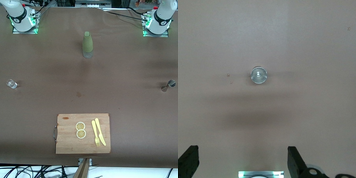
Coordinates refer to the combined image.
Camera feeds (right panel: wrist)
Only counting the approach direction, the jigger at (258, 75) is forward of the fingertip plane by 11 inches.
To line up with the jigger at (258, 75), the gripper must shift right.
